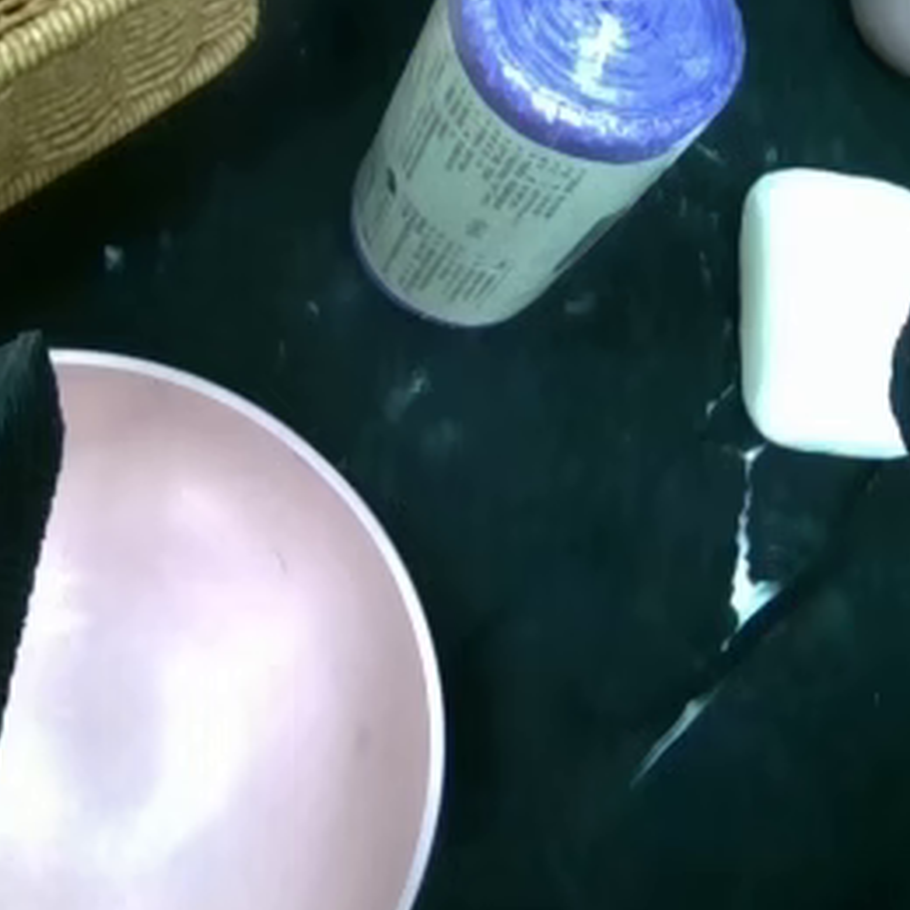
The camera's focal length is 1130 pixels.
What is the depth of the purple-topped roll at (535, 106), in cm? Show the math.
Physical size ≈ 5.9 cm
Opposite edges: (434, 9), (633, 201)
Apparent size = √((633 − 434)² + (201 − 9)²) = 277 px
Depth = focal length × physical size / apparent size = 1130 × 5.9 / 277 = 24.1 cm
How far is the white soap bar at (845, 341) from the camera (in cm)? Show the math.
Physical size ≈ 8.6 cm
Opposite edges: (845, 176), (845, 453)
Apparent size = 453 − 176 = 277 px
Depth = focal length × physical size / apparent size = 1130 × 8.6 / 277 = 35.1 cm
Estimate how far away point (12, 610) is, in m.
0.102
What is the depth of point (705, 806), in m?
0.303
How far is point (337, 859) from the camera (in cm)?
24.3
